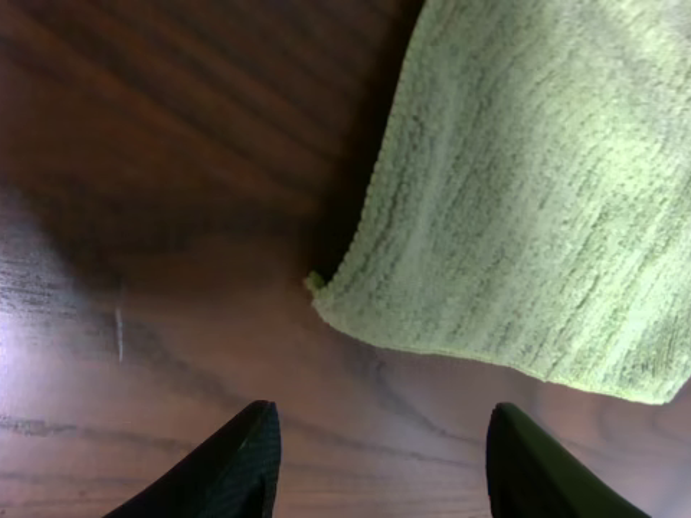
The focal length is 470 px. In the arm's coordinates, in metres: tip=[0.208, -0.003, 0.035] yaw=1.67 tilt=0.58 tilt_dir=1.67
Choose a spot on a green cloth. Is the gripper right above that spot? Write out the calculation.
Green cloth: at (592, 187)
Where the gripper would land: (278, 312)
Error right in the image: about 0.126 m
Error up in the image: about 0.019 m
Image right, in the arm's axes = (cos(yaw), sin(yaw)) = (cos(1.67), sin(1.67)) = (-0.099, 0.995)
Image up, in the arm's axes = (-sin(yaw), cos(yaw)) = (-0.995, -0.099)
Move = error right * image right + error up * image up = 0.126 * (-0.099, 0.995) + 0.019 * (-0.995, -0.099) = (-0.031, 0.123) m
Target = tip + move = (0.208, -0.003) + (-0.031, 0.123) = (0.177, 0.120) m
Length of the move = sqrt((-0.031)^2 + 0.123^2) = 0.127 m
Lined up (within 0.02 m)? 0.127 >= 0.02, so no
